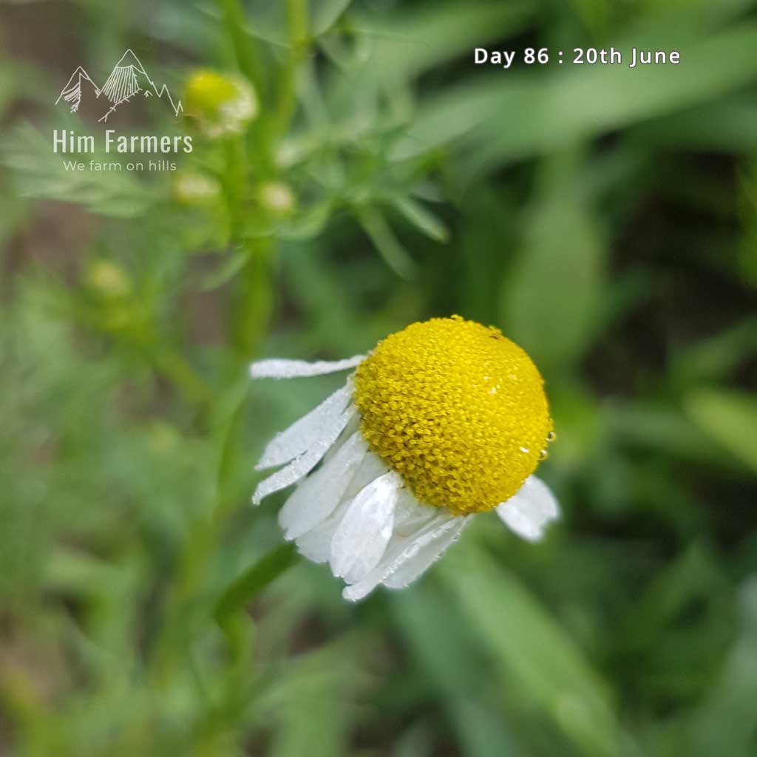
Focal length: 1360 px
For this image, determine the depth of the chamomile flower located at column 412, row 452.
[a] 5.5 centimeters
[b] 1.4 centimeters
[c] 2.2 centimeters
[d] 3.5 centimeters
a
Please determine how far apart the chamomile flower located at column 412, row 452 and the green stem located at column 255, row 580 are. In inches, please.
0.3 inches.
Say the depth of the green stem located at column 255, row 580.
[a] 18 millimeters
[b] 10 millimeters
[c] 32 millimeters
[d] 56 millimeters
d
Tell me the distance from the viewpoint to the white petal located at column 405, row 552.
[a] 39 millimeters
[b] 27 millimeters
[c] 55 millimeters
c
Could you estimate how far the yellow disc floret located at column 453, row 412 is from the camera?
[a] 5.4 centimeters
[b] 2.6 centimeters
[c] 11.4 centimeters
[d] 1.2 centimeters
a
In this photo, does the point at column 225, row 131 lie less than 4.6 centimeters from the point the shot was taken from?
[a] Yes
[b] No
b
